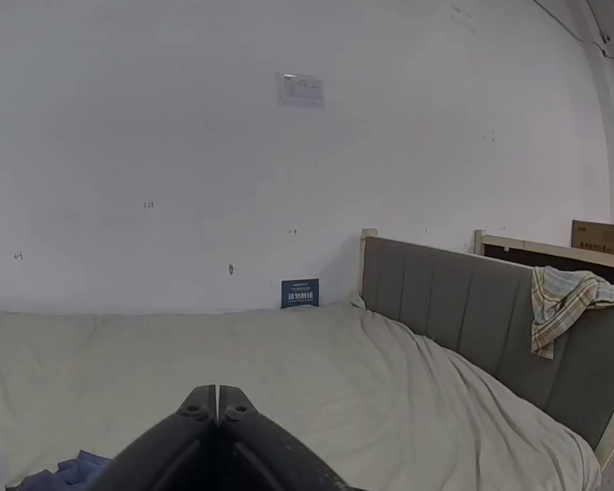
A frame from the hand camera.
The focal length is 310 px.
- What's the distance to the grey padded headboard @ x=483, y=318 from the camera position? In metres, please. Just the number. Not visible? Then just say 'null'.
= 0.72
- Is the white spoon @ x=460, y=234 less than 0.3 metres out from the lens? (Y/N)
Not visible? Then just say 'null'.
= null
